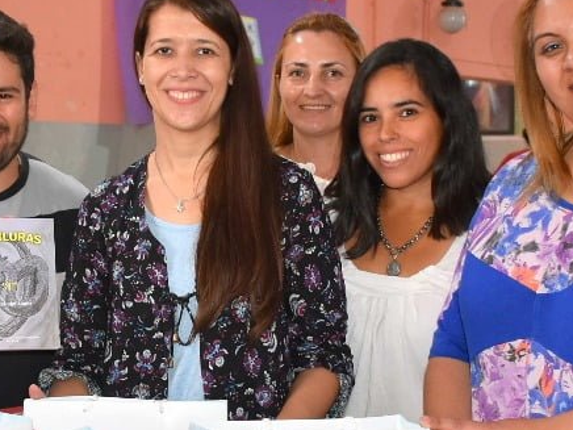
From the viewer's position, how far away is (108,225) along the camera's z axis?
2.12 meters

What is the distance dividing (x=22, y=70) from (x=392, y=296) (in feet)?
2.84

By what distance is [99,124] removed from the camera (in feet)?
25.0

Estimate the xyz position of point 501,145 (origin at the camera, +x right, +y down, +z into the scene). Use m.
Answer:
(1.97, -0.63, 11.82)

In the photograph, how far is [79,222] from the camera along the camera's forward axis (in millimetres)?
2162

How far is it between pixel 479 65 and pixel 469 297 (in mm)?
9780

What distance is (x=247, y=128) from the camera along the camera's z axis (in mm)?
2149

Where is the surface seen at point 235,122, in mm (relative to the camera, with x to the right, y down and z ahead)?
(-88, -156, 2148)

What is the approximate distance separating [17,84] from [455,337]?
3.30 ft

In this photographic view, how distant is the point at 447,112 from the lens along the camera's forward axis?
105 inches

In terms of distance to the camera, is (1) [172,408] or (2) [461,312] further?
(2) [461,312]

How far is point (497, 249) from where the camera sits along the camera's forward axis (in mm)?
1897

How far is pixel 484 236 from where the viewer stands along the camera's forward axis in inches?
76.7

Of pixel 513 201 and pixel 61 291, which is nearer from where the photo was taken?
pixel 513 201

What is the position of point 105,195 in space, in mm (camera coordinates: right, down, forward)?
(-313, -34, 2146)

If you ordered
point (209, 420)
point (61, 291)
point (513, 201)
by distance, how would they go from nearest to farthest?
1. point (209, 420)
2. point (513, 201)
3. point (61, 291)

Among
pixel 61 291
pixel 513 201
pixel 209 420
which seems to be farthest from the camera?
pixel 61 291

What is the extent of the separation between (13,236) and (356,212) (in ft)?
2.62

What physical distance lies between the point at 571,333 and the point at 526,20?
1.72 ft

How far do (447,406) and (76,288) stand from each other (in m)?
0.66

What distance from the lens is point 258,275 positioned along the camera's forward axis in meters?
2.07

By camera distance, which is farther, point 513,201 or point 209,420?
point 513,201

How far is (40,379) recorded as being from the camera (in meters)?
2.13
